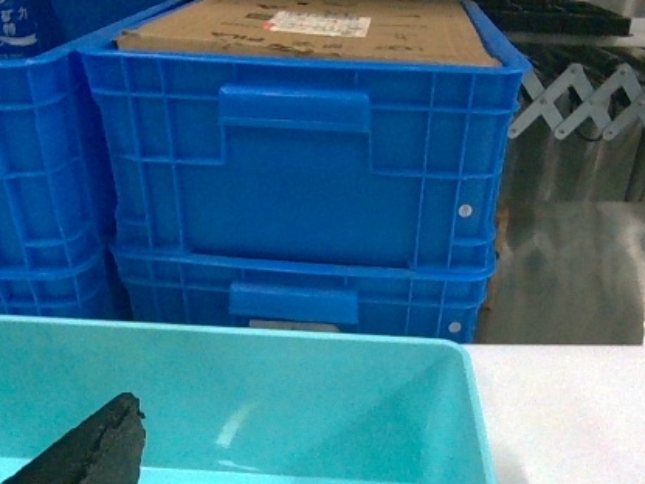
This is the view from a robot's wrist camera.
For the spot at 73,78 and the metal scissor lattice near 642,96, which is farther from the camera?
The more distant is the metal scissor lattice near 642,96.
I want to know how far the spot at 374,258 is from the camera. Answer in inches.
Close to 19.3 inches.
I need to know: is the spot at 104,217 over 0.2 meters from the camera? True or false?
true
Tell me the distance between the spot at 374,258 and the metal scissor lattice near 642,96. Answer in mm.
Just about 1046 millimeters.
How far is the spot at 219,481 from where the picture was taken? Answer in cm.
Estimated at 35.6 centimeters.
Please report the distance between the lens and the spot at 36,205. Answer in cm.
45.4 centimeters or so.
